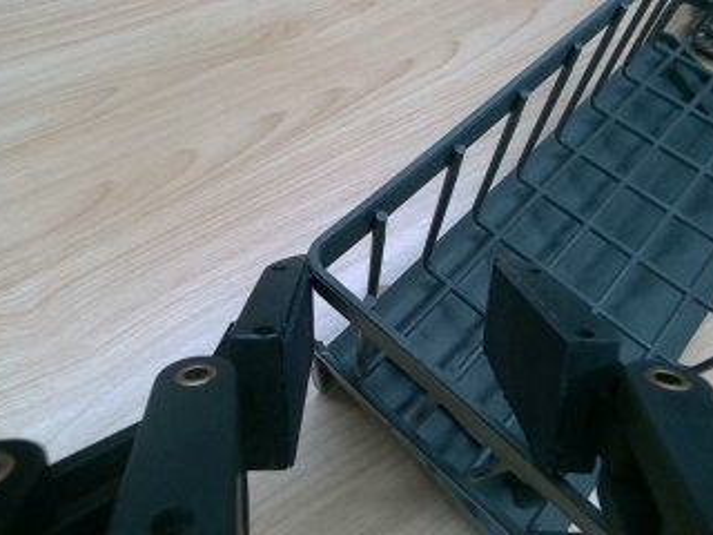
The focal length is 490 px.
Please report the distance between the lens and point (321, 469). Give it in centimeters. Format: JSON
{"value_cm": 17.4}
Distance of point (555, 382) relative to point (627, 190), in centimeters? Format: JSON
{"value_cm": 18.7}
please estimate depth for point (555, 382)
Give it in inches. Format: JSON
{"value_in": 2.9}
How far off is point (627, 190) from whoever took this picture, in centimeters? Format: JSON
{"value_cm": 22.5}
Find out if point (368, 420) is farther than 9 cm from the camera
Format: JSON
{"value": true}
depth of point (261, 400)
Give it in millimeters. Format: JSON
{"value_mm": 75}
